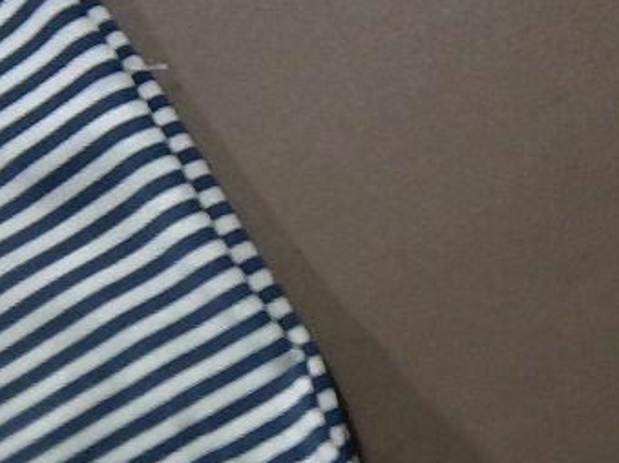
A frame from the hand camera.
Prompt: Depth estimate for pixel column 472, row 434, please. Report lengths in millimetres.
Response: 159 mm

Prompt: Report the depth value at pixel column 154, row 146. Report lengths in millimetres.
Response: 167 mm

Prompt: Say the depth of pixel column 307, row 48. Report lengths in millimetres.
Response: 164 mm

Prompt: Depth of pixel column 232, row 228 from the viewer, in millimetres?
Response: 167 mm

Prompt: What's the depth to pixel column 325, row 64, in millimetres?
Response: 164 mm

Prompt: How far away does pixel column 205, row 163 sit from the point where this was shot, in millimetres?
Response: 168 mm

